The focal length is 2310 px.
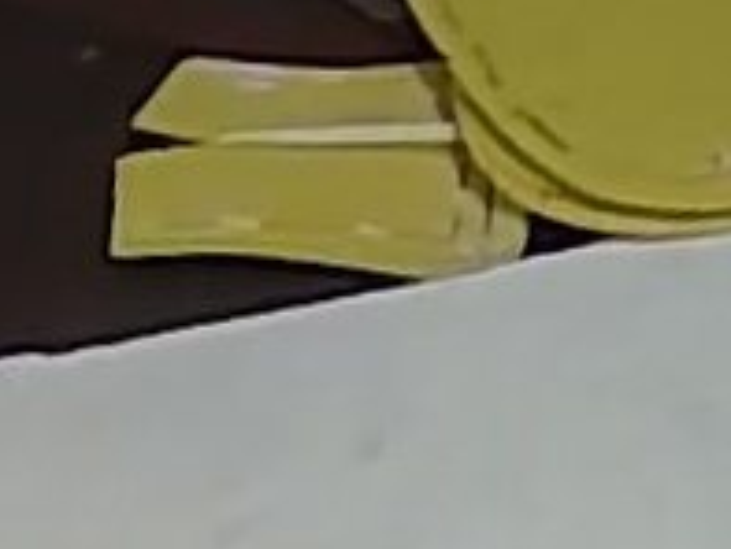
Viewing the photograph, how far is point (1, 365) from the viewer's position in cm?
43.3

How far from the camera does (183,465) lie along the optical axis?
0.404m

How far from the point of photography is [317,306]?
44.4 cm

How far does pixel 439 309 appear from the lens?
1.446 ft

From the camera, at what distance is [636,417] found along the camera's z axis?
40.7cm

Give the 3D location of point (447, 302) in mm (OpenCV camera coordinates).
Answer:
(16, 5, 443)

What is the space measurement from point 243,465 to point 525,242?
87mm

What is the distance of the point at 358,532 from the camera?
1.252 ft

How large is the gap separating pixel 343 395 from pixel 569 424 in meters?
0.043

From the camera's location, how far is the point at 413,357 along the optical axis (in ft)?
1.400

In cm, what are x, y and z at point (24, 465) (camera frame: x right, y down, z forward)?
(-6.0, 3.4, 41.0)

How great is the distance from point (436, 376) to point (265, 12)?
159 mm

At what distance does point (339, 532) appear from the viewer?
0.382 m

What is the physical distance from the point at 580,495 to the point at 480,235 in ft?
0.287

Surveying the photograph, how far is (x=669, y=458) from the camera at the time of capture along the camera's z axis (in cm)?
39.8

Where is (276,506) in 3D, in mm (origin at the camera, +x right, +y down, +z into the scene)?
(-15, 39, 391)

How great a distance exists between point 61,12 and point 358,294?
0.174 meters

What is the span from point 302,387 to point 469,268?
50 mm
